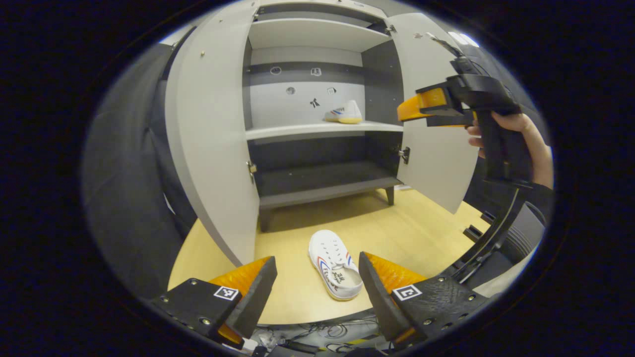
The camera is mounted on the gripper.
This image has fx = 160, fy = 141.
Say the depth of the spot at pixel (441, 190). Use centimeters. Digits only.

32.2

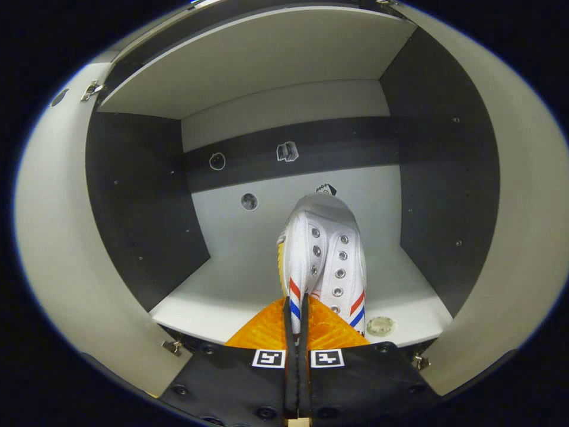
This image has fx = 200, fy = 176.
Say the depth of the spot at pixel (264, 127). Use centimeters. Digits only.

35.9

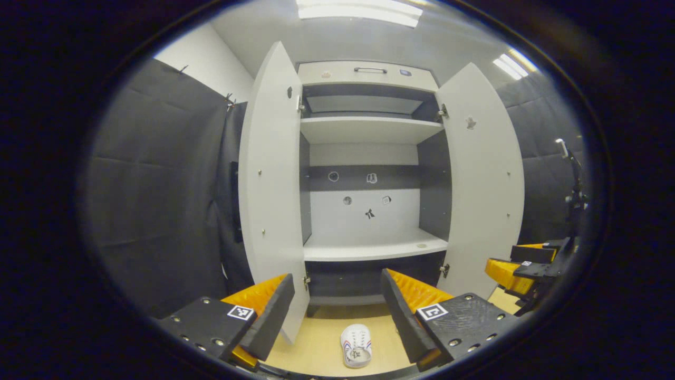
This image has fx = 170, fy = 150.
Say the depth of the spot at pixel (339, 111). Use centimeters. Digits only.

69.8

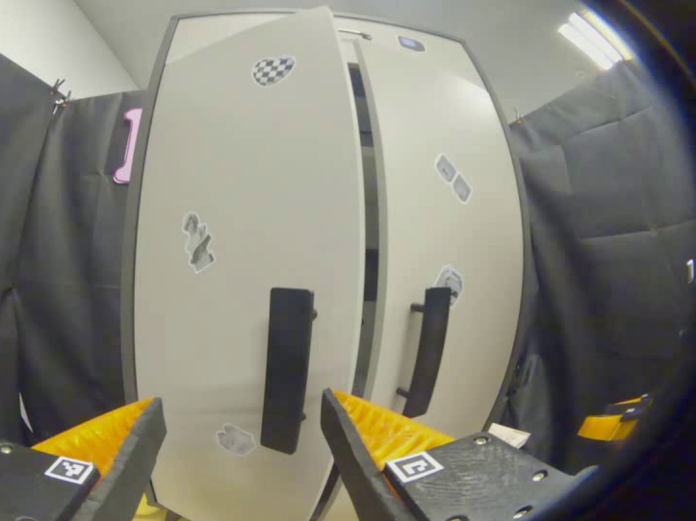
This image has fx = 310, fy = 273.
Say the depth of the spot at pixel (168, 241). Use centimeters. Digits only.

26.2

